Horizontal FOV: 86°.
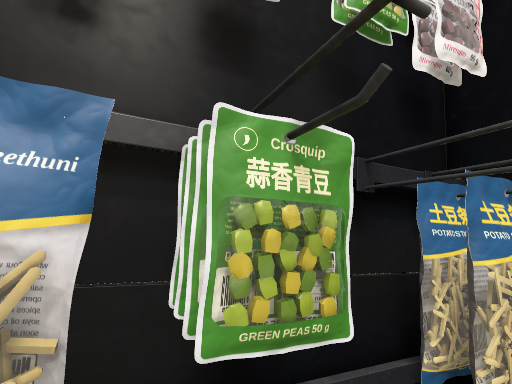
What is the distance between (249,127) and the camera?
0.170 metres

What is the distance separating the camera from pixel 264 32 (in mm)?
387

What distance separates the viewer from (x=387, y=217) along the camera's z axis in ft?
1.500

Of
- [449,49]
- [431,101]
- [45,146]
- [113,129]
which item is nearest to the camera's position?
[45,146]

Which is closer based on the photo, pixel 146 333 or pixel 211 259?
pixel 211 259

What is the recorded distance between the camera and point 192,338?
0.180m

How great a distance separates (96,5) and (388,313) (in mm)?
571

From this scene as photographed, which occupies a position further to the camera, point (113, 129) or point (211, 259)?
point (113, 129)

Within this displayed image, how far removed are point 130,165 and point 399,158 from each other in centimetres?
43.3

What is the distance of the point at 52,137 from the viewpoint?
0.164 m

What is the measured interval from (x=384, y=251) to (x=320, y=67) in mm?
311

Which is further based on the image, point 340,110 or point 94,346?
point 94,346

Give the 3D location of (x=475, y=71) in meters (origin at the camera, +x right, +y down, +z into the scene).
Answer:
(0.343, -0.189, 0.428)

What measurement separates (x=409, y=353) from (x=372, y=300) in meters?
0.122

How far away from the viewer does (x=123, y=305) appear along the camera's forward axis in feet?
0.926

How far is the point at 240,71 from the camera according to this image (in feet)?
1.197

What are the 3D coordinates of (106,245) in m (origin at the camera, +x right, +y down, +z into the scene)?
(-0.153, 0.055, 0.281)

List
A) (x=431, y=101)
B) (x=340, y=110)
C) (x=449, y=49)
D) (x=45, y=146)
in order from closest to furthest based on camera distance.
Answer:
(x=340, y=110)
(x=45, y=146)
(x=449, y=49)
(x=431, y=101)

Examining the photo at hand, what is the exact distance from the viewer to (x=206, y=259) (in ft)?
0.496

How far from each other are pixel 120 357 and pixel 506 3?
784 millimetres

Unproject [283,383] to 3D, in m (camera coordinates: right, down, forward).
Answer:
(0.035, 0.245, 0.350)

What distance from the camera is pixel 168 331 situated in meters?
0.298

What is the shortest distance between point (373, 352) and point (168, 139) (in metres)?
0.425
